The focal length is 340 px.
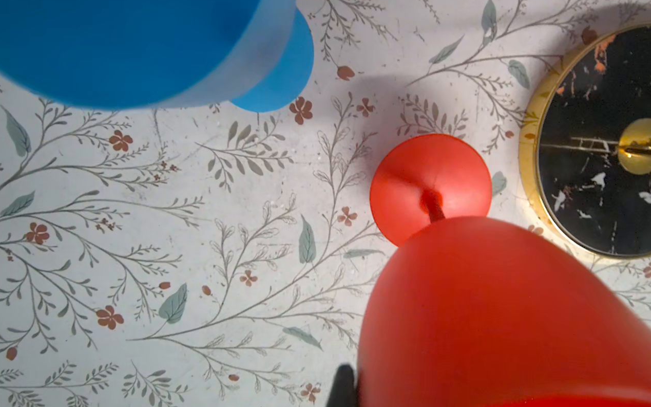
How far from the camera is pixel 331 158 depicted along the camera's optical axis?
250 mm

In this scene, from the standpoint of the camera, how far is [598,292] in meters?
0.073

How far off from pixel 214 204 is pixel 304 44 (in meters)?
0.124

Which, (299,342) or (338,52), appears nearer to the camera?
(338,52)

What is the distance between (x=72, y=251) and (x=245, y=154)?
5.71 inches

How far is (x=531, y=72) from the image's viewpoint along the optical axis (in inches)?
9.11

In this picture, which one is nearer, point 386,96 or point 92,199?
point 386,96

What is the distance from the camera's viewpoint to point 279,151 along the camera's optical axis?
0.251m

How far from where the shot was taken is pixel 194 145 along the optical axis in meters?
0.253

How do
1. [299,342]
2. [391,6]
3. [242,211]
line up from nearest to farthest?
[391,6] → [242,211] → [299,342]

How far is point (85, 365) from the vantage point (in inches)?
11.54

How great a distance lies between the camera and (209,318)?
28.1 centimetres

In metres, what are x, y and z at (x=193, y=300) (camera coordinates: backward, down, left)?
(-0.278, 0.069, 0.099)

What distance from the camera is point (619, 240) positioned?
0.234 m

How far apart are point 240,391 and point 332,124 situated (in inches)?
8.37

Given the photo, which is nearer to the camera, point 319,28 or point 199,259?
point 319,28

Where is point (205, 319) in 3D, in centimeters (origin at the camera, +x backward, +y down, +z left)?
(-28.1, 8.3, 9.1)

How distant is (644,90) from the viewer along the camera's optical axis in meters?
0.212

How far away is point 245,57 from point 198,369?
26.6 cm

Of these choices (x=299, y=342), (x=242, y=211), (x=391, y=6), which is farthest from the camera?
(x=299, y=342)

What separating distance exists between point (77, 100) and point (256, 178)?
0.558 feet

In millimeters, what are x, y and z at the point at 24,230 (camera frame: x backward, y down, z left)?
(-271, 17, 216)

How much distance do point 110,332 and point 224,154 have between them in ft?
0.519
